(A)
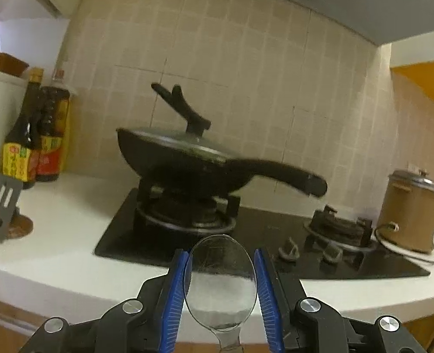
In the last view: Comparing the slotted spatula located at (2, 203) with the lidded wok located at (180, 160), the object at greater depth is the lidded wok.
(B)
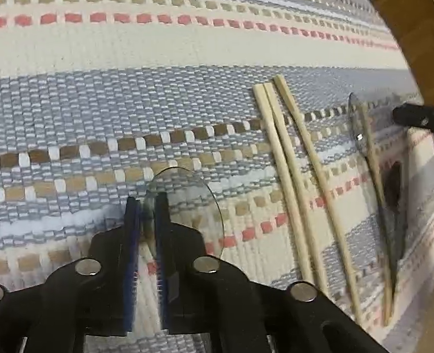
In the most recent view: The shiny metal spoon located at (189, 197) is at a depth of 14.6 centimetres.
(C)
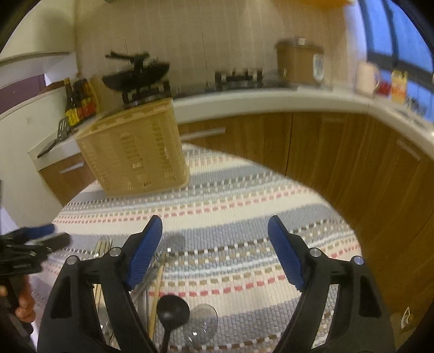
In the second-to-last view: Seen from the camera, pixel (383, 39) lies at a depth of 34.7 centimetres.
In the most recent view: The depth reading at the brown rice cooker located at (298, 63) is 58.2 centimetres.
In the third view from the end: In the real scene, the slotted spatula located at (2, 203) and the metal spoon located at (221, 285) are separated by 34.1 centimetres, point to point.
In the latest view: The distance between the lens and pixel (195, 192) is 28.4 centimetres.
